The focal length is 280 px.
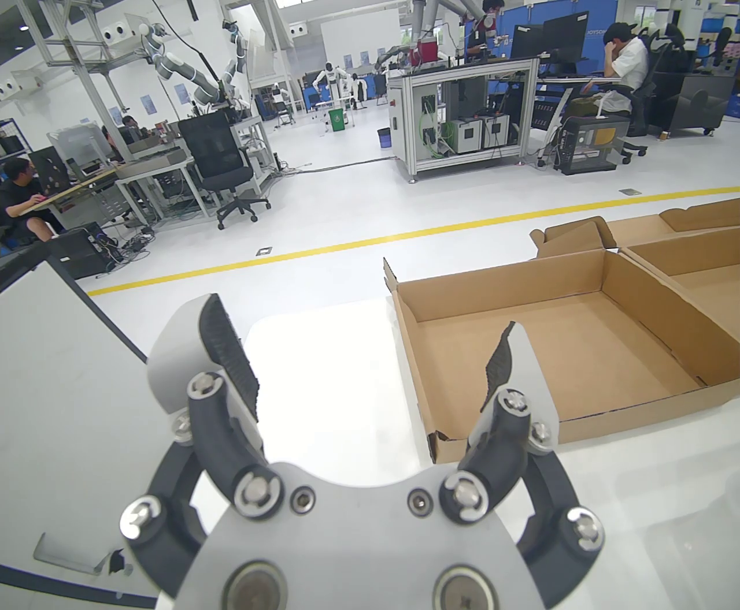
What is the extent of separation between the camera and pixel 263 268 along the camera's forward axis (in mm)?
2081

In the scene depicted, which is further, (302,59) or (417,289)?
(302,59)

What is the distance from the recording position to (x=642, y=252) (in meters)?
0.38

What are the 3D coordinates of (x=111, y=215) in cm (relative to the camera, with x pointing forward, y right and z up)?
(309.3, -293.9, 110.4)

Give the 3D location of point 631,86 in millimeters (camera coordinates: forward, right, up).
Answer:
(2181, 2434, 2002)

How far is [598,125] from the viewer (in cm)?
228.3

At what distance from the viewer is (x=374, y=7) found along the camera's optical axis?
14.885ft

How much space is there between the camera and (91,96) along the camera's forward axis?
9.656 ft

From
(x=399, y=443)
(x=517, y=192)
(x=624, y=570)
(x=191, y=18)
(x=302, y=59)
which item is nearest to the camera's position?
(x=624, y=570)

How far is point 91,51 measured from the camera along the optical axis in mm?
2852

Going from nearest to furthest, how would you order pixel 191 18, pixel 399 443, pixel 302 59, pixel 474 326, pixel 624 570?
pixel 624 570 → pixel 399 443 → pixel 474 326 → pixel 191 18 → pixel 302 59

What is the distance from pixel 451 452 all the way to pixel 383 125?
5845 mm

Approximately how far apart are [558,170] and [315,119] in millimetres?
5159

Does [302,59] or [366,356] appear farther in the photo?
[302,59]

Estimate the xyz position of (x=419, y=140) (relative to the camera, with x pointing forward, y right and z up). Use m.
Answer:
(2.767, 0.602, 1.718)

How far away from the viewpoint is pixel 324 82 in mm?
5774

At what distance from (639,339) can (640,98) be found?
3624 mm

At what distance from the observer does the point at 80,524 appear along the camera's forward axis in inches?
13.34

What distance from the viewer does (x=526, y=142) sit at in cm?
276.6

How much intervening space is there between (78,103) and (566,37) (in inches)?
223.22

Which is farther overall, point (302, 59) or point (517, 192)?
point (302, 59)

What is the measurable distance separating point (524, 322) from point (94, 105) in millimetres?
5016

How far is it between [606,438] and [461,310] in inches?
8.76
